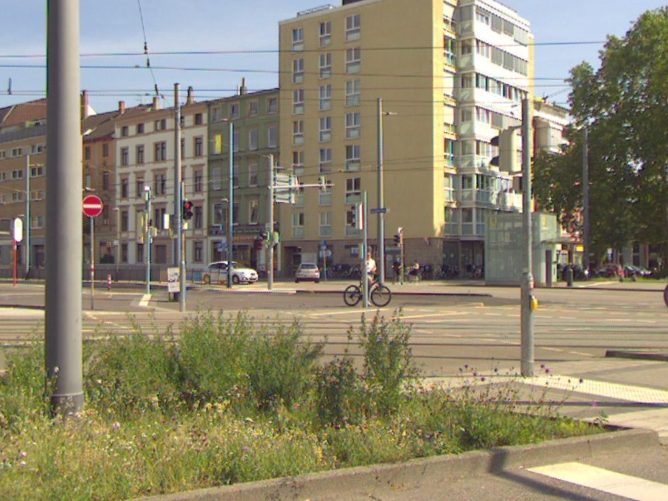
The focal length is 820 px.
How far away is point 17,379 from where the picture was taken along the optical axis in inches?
291

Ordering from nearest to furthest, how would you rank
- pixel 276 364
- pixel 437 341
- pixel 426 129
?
pixel 276 364 → pixel 437 341 → pixel 426 129

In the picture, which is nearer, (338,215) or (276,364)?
(276,364)

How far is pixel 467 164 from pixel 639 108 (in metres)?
13.1

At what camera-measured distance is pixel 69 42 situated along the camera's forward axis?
599cm

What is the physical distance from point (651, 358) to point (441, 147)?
57.5 metres

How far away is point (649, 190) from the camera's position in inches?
2598

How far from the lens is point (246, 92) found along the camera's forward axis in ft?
256

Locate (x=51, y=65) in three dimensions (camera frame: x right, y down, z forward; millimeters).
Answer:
(-2155, -1361, 6011)

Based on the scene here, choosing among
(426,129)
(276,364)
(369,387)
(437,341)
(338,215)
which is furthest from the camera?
(338,215)

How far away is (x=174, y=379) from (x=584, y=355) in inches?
286

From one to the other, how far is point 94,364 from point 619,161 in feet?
214

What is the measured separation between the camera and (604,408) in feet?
26.5

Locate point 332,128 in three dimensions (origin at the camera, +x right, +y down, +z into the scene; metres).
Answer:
(-0.32, -10.23, 72.20)

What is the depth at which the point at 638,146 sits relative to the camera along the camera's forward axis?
63672mm

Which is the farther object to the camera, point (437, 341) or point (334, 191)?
point (334, 191)

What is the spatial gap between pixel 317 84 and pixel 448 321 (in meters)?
57.6

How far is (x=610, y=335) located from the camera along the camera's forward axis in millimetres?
15540

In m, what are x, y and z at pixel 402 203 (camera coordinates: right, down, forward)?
(5.38, -3.68, 68.28)

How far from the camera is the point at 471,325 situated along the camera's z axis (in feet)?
57.9

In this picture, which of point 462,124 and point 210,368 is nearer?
point 210,368

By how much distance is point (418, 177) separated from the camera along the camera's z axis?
67.5m

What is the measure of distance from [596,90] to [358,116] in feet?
63.5
